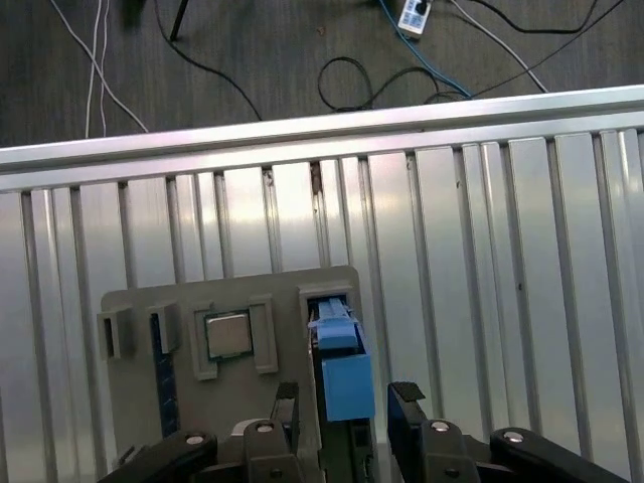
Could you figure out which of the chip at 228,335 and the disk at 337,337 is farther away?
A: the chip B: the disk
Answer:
A: the chip
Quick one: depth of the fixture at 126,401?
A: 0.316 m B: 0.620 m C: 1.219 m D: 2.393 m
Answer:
A: 0.316 m
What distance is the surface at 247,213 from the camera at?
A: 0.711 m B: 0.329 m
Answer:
B: 0.329 m
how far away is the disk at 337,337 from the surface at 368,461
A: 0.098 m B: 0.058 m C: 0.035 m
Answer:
B: 0.058 m
